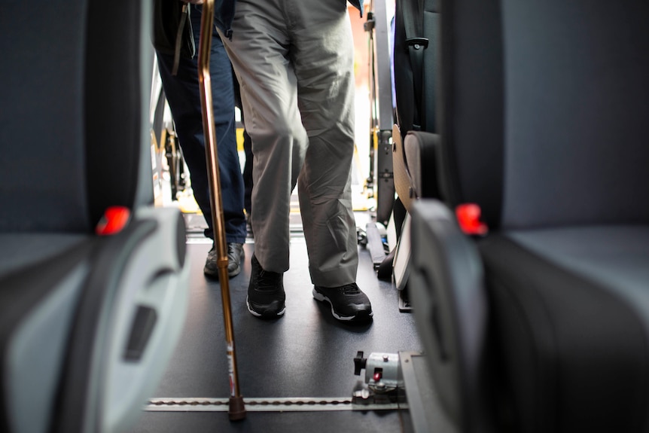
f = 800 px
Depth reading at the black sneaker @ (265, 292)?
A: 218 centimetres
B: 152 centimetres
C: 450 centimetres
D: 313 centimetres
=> A
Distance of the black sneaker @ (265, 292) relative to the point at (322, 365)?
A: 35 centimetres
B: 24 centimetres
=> A
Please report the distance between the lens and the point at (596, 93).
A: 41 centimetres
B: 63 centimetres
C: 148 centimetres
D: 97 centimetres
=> C
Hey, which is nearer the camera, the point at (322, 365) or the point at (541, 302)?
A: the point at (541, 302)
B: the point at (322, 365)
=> A
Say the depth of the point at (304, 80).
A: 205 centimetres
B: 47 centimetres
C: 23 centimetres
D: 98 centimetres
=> A
